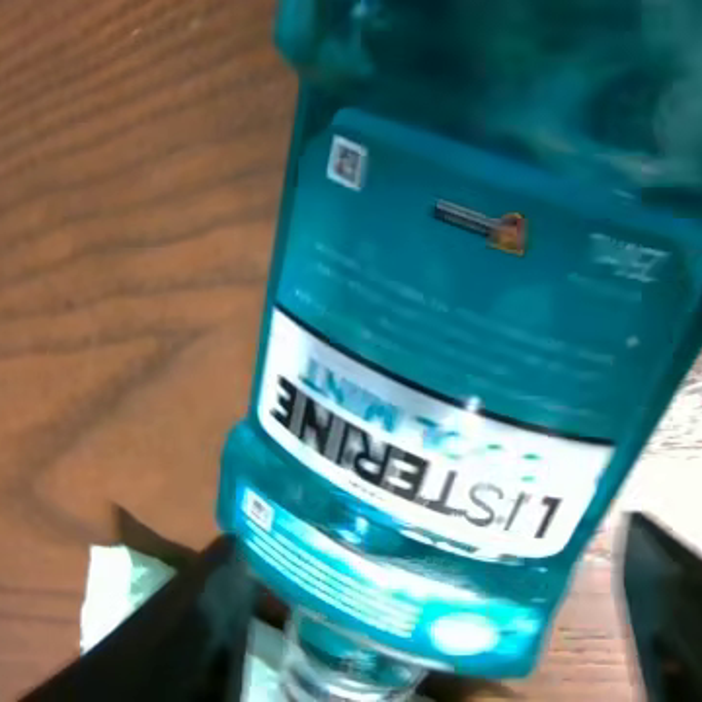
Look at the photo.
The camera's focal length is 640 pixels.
Calculate the gripper-frame translation, excluding approach, that aligns the gripper with the teal mouthwash bottle.
0.014m to the right, 0.063m up.
